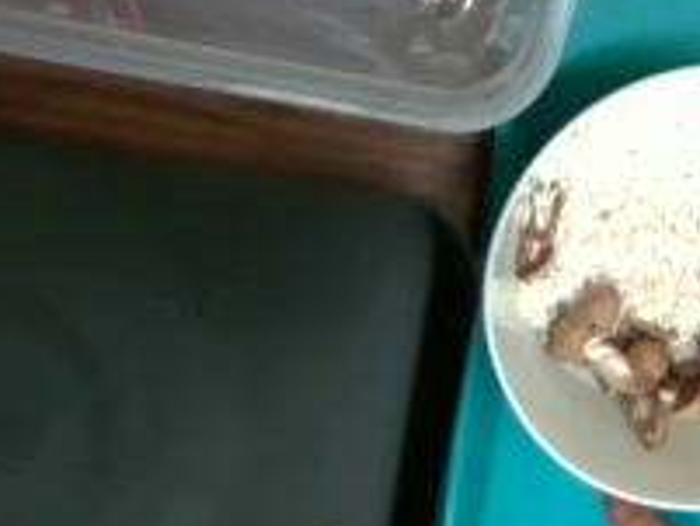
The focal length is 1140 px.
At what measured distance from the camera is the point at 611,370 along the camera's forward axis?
12.17 inches

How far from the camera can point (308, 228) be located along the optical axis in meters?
0.325

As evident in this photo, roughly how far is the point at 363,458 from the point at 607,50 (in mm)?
139

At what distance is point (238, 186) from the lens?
0.323 m

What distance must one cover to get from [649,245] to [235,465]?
13.6 centimetres

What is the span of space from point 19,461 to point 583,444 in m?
0.160

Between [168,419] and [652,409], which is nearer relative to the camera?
[652,409]

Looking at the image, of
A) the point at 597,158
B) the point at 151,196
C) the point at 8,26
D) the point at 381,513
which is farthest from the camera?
the point at 381,513

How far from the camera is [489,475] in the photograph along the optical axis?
0.345 m

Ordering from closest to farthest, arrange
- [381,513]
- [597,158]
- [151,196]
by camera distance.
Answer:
[597,158] < [151,196] < [381,513]

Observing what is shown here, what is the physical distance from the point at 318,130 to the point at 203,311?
0.060 meters

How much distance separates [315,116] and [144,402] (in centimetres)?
9.5

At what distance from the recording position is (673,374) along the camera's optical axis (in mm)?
307

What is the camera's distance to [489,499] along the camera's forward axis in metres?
0.348

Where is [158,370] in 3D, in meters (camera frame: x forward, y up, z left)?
(0.339, -0.030, 0.051)

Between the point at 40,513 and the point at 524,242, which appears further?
the point at 40,513

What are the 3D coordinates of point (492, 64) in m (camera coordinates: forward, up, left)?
(0.232, 0.041, -0.030)

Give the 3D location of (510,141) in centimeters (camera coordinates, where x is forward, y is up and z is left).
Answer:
(31.1, 3.4, -4.5)

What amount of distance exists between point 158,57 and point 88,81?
106 millimetres

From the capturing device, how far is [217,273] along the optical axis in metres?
0.330

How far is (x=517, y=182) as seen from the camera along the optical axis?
31.5 cm

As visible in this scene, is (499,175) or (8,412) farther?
(8,412)

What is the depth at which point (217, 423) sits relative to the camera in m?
0.343
